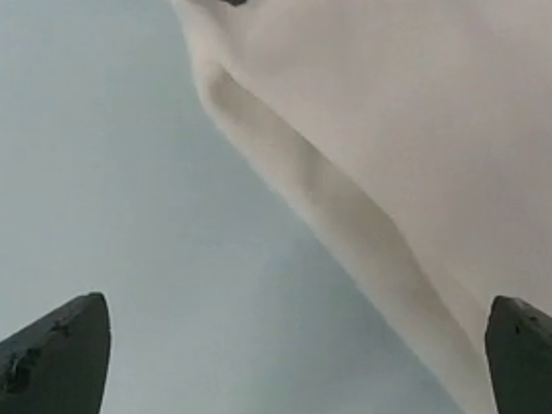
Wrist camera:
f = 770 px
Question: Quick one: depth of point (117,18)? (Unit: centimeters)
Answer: ~27.6 centimeters

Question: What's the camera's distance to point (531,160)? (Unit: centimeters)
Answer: ~24.2 centimeters

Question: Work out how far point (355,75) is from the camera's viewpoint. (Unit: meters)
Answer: ~0.256 meters

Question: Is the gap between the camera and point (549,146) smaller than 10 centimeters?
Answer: no

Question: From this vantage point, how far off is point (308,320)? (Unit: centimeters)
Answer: ~25.1 centimeters

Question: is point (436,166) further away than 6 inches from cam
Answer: yes

